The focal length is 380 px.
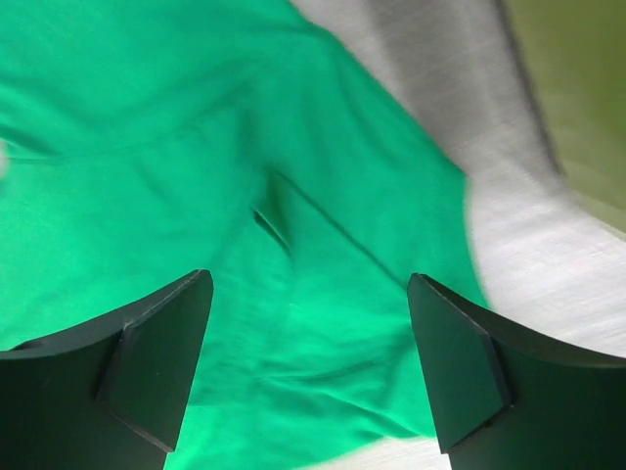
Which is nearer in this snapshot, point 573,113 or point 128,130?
point 573,113

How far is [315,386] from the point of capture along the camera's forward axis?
27.5cm

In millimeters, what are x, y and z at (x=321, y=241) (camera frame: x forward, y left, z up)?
(243, -4, -4)

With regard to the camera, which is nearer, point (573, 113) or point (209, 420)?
point (573, 113)

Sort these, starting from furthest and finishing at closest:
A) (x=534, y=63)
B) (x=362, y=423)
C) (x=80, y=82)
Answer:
(x=362, y=423) > (x=80, y=82) > (x=534, y=63)

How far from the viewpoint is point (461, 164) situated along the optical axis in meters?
0.22

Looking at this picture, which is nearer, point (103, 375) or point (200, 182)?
point (103, 375)

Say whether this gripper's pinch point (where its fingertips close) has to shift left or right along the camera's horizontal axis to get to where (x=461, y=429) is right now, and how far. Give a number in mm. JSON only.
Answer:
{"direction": "right", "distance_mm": 40}

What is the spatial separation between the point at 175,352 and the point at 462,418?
8.1 centimetres

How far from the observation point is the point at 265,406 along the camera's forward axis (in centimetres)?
28.2

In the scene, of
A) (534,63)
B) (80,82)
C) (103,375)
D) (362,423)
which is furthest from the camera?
(362,423)

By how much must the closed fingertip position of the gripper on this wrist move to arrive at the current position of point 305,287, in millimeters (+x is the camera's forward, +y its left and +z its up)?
(104, 3, -17)

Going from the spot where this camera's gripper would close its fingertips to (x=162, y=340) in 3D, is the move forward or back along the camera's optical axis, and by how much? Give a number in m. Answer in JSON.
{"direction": "back", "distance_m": 0.046}

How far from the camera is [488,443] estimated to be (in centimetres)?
8.2

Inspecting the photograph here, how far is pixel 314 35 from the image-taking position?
20.9 centimetres

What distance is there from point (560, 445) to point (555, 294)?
8.31 inches

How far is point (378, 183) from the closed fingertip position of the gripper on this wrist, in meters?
0.10

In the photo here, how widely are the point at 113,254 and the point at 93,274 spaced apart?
2.3 centimetres

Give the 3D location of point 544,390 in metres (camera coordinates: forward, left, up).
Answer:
(0.062, -0.038, -0.026)

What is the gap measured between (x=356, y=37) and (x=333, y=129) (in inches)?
1.99

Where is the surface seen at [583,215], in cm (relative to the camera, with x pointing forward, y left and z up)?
(22.6, -16.0, 1.1)

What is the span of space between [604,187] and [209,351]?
27.1 centimetres

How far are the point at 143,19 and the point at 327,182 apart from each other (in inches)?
5.50

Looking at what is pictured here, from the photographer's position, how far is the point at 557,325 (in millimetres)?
247

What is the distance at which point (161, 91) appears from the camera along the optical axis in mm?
225

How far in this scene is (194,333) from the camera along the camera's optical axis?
130 mm

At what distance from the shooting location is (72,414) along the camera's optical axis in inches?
2.61
